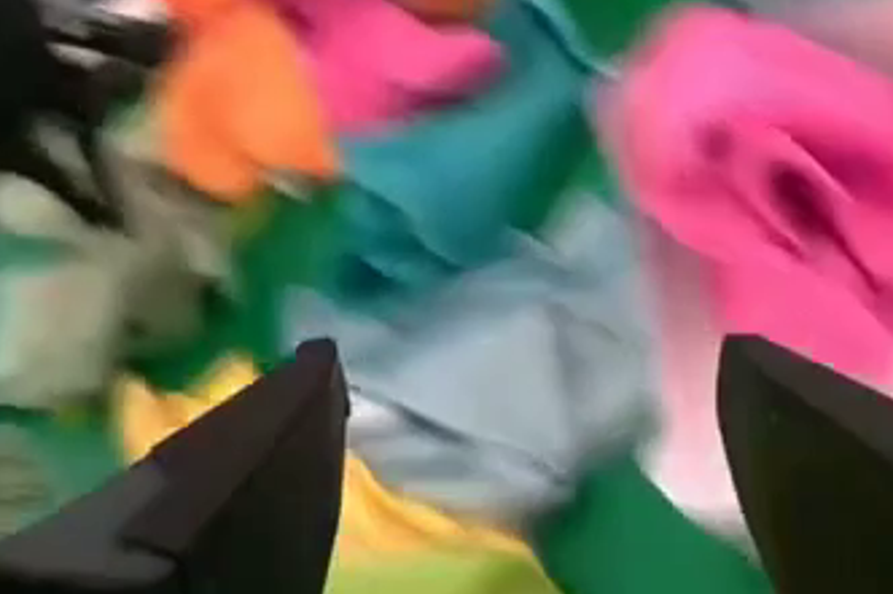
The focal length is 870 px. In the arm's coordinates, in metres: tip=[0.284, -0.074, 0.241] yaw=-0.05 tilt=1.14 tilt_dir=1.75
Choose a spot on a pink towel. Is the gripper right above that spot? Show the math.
Pink towel: pixel (802, 176)
Going straight down, the gripper lands: below the picture
Offset right in the picture: about 0.052 m
Offset up in the picture: about 0.161 m
Picture right, in the arm's axes = (cos(yaw), sin(yaw)) = (cos(-0.05), sin(-0.05)) = (0.999, -0.050)
Picture up, in the arm's axes = (-sin(yaw), cos(yaw)) = (0.050, 0.999)
Move = offset right * picture right + offset up * picture up = 0.052 * (0.999, -0.050) + 0.161 * (0.050, 0.999) = (0.060, 0.158) m
Goal = tip + move = (0.284, -0.074) + (0.060, 0.158) = (0.344, 0.084) m
Distance to move = sqrt(0.060^2 + 0.158^2) = 0.169 m
Lined up (within 0.02 m)? 0.169 >= 0.02, so no
